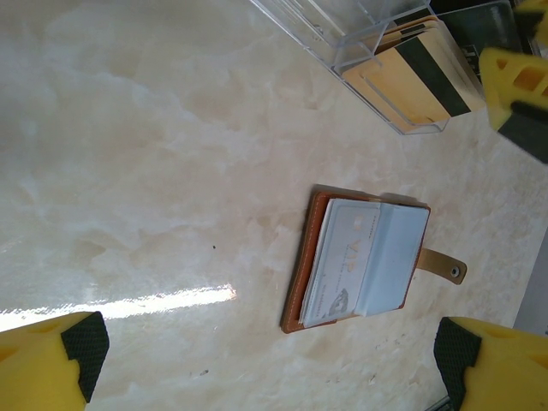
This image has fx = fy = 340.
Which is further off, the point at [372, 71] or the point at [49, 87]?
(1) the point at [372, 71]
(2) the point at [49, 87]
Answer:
(1) the point at [372, 71]
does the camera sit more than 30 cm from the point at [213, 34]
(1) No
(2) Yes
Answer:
(1) No
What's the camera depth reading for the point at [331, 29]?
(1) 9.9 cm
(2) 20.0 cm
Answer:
(2) 20.0 cm
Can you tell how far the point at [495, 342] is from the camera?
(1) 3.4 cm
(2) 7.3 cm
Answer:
(2) 7.3 cm
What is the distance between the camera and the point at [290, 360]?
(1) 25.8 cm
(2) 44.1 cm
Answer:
(1) 25.8 cm
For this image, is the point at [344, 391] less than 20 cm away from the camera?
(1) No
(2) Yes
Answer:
(1) No
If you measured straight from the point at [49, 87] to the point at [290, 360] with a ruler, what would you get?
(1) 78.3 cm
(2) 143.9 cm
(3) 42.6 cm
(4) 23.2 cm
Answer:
(4) 23.2 cm
